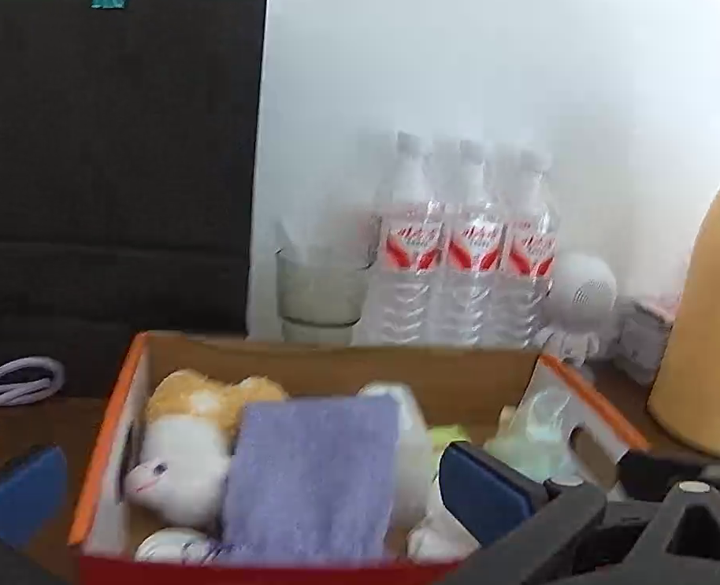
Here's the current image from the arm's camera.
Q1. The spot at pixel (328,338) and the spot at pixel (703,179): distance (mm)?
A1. 513 mm

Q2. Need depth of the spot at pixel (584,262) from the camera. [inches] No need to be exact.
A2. 23 in

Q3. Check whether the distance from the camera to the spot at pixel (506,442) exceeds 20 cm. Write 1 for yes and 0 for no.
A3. 1

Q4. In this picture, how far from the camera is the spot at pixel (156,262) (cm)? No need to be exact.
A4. 43 cm

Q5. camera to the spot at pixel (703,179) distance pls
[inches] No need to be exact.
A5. 25 in

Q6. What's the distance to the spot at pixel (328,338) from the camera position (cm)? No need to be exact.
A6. 52 cm

